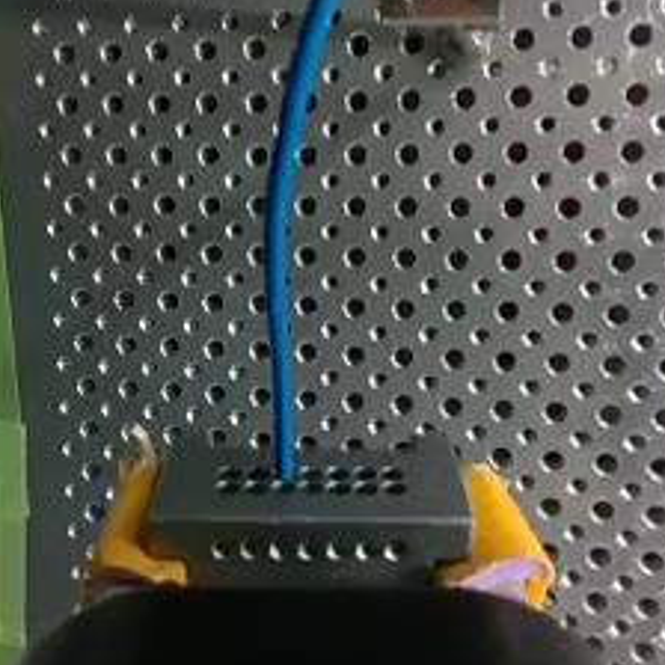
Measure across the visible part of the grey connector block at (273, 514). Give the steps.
True size: about 4.0 cm
Endpoints: (149, 519), (470, 507)
Size in pixels = sqrt((470 - 149)^2 + (519 - 507)^2) = 321 px
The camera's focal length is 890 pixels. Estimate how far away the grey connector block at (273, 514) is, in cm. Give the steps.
Depth = focal length * true size / size in pixels = 890 * 4.0 / 321 = 11.1 cm
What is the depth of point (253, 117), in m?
0.352
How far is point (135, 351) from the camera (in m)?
0.387
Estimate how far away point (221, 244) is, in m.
0.367
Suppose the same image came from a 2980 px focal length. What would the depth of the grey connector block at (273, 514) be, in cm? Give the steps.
Depth = focal length * true size / size in pixels = 2980 * 4.0 / 321 = 37.1 cm
